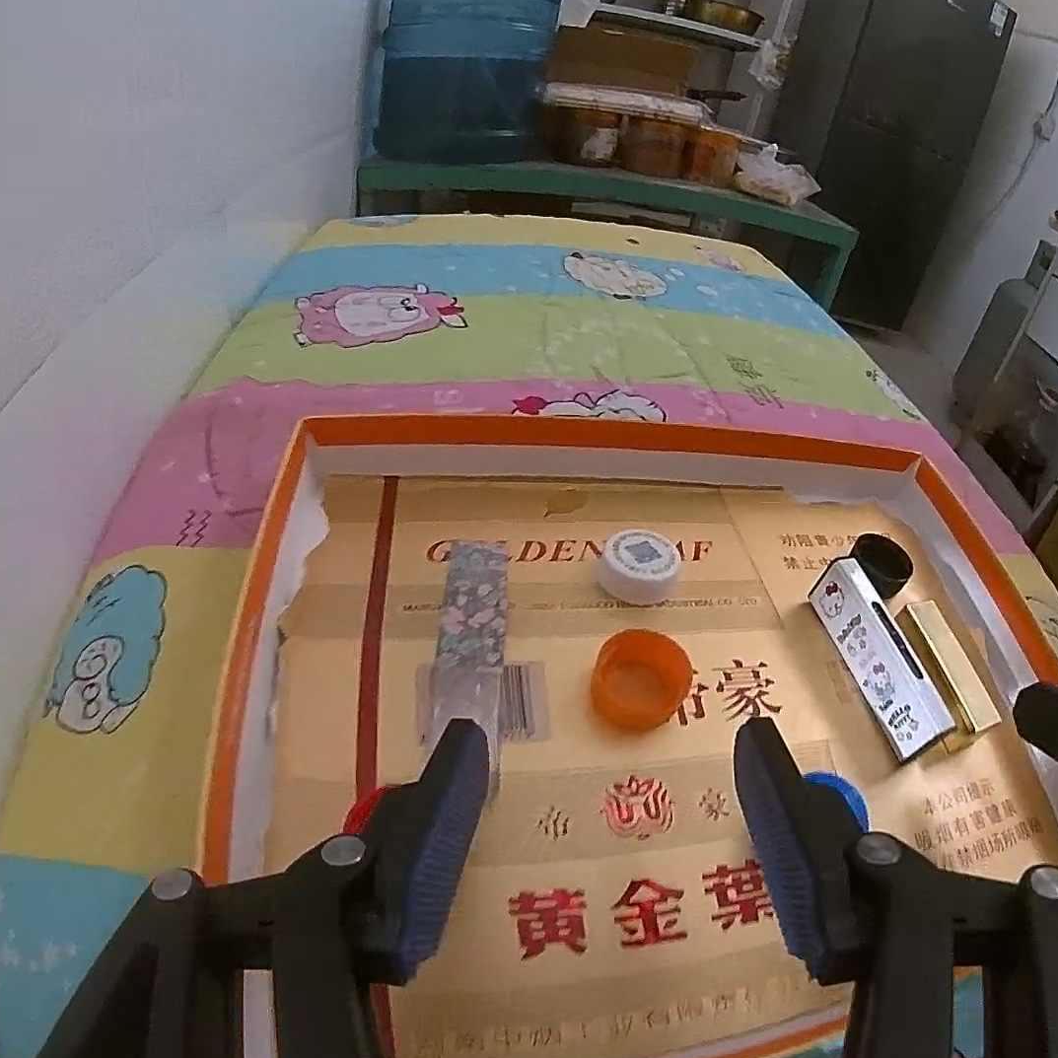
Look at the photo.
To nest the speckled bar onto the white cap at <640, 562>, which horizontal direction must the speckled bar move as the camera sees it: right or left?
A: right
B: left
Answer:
A
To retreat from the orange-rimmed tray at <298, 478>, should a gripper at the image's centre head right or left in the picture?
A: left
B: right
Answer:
B
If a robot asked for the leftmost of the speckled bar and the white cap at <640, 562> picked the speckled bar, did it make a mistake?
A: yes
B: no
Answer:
B
